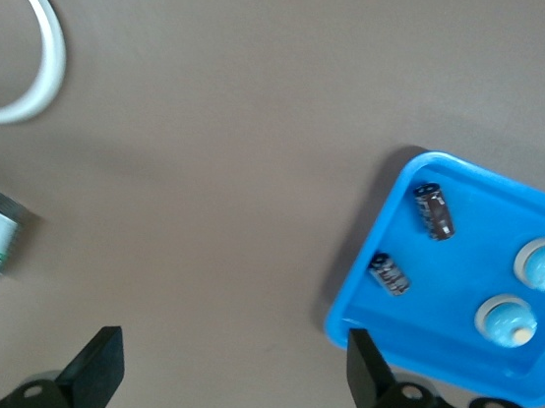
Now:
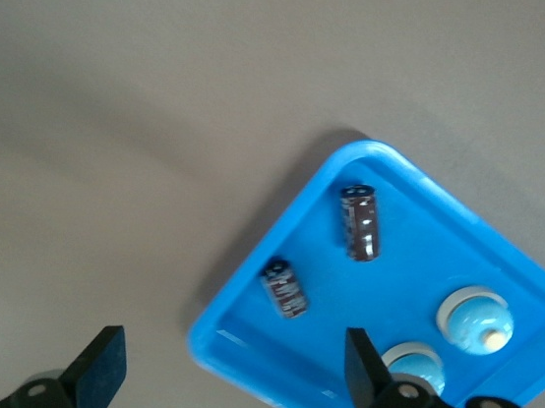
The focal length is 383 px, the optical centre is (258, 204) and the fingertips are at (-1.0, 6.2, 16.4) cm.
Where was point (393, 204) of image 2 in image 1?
[456, 192]
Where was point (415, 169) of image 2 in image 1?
[466, 163]
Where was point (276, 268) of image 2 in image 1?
[379, 260]
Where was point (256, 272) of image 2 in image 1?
[365, 267]
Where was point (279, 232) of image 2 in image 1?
[377, 233]
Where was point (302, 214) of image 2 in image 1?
[390, 216]
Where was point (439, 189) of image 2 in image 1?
[488, 172]
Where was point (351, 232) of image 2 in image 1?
[429, 220]
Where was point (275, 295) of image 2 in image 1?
[383, 280]
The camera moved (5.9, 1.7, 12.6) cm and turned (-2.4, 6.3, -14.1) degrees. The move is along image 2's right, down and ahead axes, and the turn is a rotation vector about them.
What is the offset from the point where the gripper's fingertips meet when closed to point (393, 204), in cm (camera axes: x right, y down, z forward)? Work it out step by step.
Match in image 1: (456, 192)
Lens distortion: small
Without the rotation = (456, 192) rotated by (2.4, -6.3, 14.1) degrees = (405, 218)
Disparity in y = 218 - 204 = 14 px
Pixels from centre = 218 - 204 = 14 px
Depth = (focal length · move down - pixels from centre · move ahead) / disparity = (383 · 1.7 - 14 · 12.6) / 14 = (651.1 - 176.4) / 14 = 474.7 / 14 = 33.9 cm
Right of the camera = (x - centre x) · depth / focal length = (393 - 258) · 33.9 / 383 = 11.9 cm
Down from the camera = (y - centre y) · depth / focal length = (204 - 204) · 33.9 / 383 = 0.0 cm
From the fingertips = (right, down, depth) - fingertips = (11.9, 0.0, 33.9) - (-1.0, 6.2, 16.4) = (12.9, -6.2, 17.5) cm
Would closing now pinch that exact spot? no
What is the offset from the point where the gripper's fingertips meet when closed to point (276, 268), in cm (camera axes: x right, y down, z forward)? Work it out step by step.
Match in image 1: (379, 260)
Lens distortion: small
Without the rotation = (379, 260) rotated by (2.4, -6.3, 14.1) degrees = (319, 264)
Disparity in x = 319 - 276 = 43 px
Pixels from centre = 319 - 258 = 61 px
Depth = (focal length · move right - pixels from centre · move ahead) / disparity = (383 · 5.9 - 61 · 12.6) / 43 = (2259.7 - 768.6) / 43 = 1491.1 / 43 = 34.7 cm
Right of the camera = (x - centre x) · depth / focal length = (276 - 258) · 34.7 / 383 = 1.6 cm
Down from the camera = (y - centre y) · depth / focal length = (268 - 204) · 34.7 / 383 = 5.8 cm
From the fingertips = (right, down, depth) - fingertips = (1.6, 5.8, 34.7) - (-1.0, 6.2, 16.4) = (2.6, -0.4, 18.3) cm
Would closing now pinch that exact spot? no
